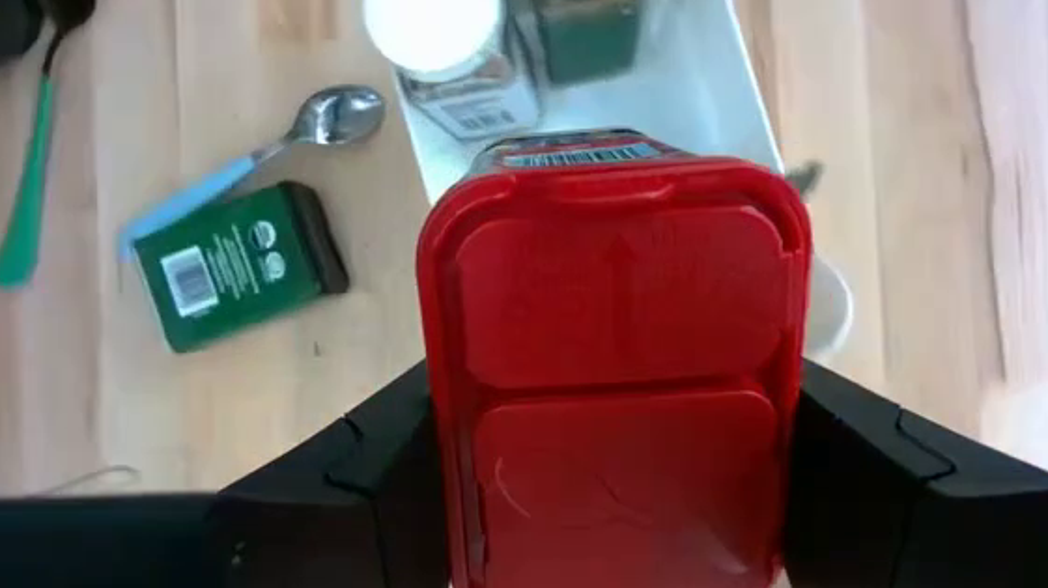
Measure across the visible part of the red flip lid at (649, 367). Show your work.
True size ≈ 4.4 cm
Opposite edges: (428, 367), (800, 367)
Apparent size = 800 − 428 = 372 px
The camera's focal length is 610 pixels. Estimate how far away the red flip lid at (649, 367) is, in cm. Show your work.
Distance = focal length × true size / apparent size = 610 × 4.4 / 372 = 7.2 cm
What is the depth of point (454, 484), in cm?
7.1
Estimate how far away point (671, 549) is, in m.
0.07
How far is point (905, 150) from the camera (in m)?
0.29
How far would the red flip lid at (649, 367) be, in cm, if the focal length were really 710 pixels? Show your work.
Distance = focal length × true size / apparent size = 710 × 4.4 / 372 = 8.4 cm
